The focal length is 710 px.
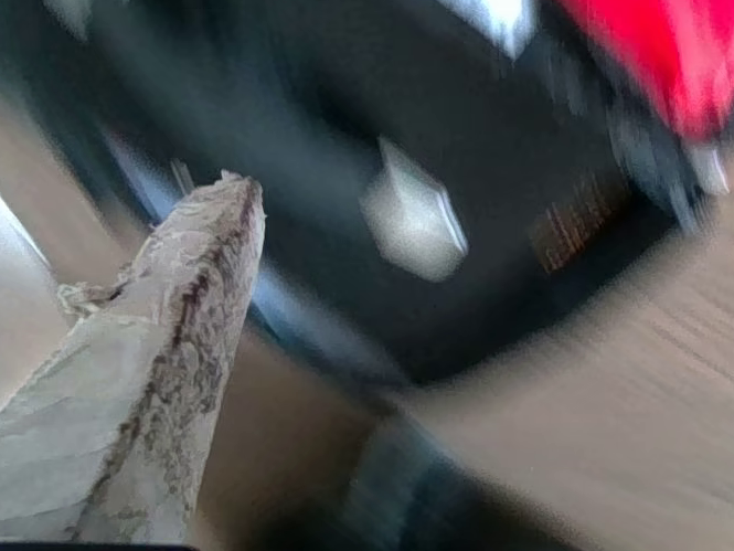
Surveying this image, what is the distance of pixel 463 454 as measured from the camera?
59.5cm

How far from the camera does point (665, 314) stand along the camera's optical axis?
0.42 meters

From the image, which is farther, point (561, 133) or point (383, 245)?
point (383, 245)

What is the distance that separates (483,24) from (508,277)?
93 millimetres

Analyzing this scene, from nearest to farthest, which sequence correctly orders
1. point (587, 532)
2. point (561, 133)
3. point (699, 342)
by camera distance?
point (561, 133) → point (699, 342) → point (587, 532)

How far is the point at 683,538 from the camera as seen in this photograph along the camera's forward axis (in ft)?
1.76

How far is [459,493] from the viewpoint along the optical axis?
0.59m

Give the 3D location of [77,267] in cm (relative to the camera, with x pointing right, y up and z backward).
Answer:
(-25.8, 0.8, -69.0)

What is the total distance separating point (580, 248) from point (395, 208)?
7.0 centimetres

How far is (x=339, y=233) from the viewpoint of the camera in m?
0.29

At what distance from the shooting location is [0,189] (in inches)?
26.43

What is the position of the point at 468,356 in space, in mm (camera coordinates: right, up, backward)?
(43, -34, -297)

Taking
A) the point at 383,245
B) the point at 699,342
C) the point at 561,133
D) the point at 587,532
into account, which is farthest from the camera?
the point at 587,532

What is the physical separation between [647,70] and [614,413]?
0.34 m

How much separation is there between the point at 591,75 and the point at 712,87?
0.04 m

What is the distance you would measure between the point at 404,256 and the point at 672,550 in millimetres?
424

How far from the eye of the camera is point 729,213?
366 mm

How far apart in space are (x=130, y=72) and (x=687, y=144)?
21.2 centimetres

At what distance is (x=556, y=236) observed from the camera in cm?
24.2

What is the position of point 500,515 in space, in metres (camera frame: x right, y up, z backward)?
(0.112, -0.200, -0.593)

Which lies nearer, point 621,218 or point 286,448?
point 621,218

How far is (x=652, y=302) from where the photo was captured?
1.381ft

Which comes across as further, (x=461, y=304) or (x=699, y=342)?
(x=699, y=342)
